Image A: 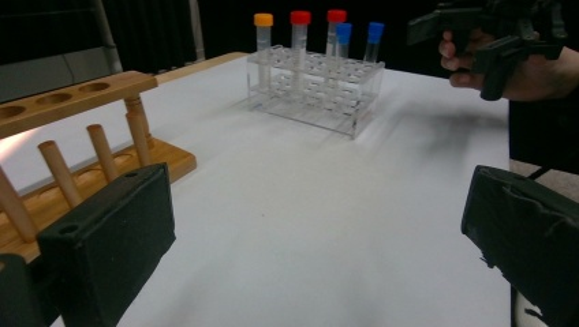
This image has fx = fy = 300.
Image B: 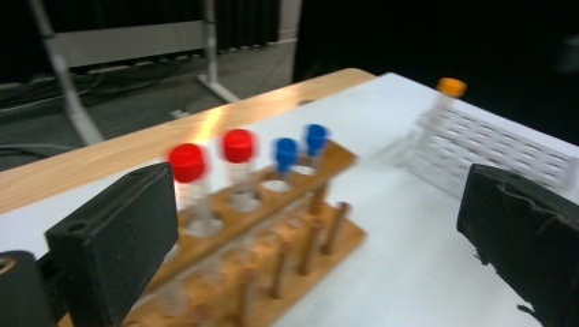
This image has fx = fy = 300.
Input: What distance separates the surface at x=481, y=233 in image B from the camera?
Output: It's roughly 3.1 inches from the lens.
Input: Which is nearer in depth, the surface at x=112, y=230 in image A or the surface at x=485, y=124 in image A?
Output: The closer one is the surface at x=112, y=230 in image A.
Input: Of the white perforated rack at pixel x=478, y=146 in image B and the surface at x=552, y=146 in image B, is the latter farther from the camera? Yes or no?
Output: Yes.
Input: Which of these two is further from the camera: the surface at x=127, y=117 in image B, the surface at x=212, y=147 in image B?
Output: That would be the surface at x=127, y=117 in image B.
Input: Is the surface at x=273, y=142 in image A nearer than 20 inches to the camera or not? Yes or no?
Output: Yes.
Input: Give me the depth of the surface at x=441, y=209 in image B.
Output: Somewhere near 13.2 inches.
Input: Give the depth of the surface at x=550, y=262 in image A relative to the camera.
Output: Somewhere near 2.4 inches.
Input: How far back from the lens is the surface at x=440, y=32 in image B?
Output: The depth is 39.7 inches.
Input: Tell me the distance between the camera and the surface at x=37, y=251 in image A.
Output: The surface at x=37, y=251 in image A sits about 7.5 inches away.
